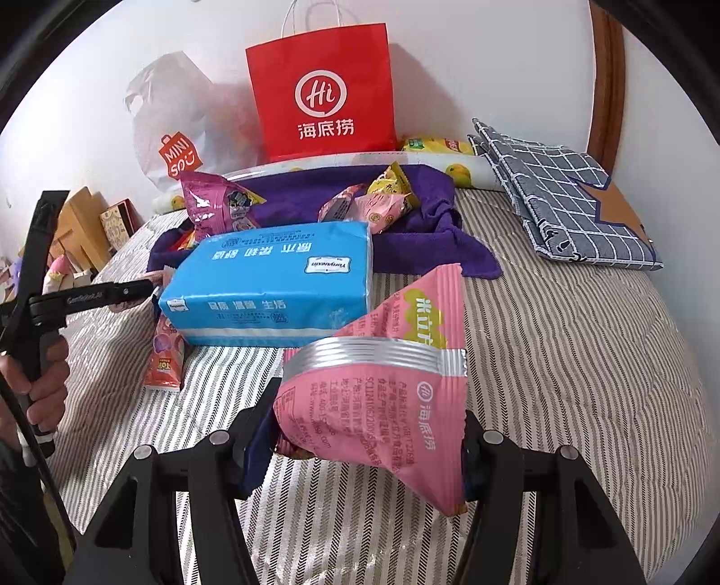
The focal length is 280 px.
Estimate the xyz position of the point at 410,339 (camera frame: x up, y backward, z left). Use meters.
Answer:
(-0.008, -0.083, -0.017)

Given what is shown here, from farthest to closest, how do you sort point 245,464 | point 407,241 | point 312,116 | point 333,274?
point 312,116, point 407,241, point 333,274, point 245,464

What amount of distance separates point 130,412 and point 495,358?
0.293 meters

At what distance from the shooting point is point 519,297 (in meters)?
0.216

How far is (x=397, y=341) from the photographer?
0.081 metres

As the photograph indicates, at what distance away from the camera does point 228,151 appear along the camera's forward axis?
0.397 meters

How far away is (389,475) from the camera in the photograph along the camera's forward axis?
13.4 centimetres

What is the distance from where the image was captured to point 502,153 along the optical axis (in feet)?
0.965

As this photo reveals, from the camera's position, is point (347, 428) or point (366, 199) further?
point (366, 199)

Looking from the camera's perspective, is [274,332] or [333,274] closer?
[333,274]

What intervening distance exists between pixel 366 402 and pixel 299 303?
0.099m

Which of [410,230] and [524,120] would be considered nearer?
[410,230]

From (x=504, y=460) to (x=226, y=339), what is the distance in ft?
0.649

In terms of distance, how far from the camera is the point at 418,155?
0.365 m

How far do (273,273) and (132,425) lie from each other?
6.82 inches

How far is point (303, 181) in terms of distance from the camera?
0.382 meters

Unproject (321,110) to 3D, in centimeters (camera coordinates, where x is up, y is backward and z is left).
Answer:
(32.5, -35.4, 5.5)

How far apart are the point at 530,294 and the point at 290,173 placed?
0.365m

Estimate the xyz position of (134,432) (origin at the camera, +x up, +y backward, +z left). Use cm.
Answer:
(-9.4, -15.1, 17.6)

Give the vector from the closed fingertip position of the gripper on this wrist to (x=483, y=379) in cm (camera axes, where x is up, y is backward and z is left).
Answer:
(-0.8, -3.9, -8.4)

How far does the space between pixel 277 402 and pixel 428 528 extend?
0.109 m

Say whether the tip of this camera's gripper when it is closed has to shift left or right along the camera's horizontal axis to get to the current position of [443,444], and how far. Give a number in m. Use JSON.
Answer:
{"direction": "right", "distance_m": 0.024}

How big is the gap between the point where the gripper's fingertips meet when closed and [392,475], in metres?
0.057

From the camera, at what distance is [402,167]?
358 millimetres

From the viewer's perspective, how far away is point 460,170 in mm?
354

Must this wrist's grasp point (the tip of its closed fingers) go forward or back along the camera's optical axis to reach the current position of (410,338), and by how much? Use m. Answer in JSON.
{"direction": "back", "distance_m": 0.046}

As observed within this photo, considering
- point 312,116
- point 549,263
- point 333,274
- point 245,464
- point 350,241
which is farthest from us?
point 312,116
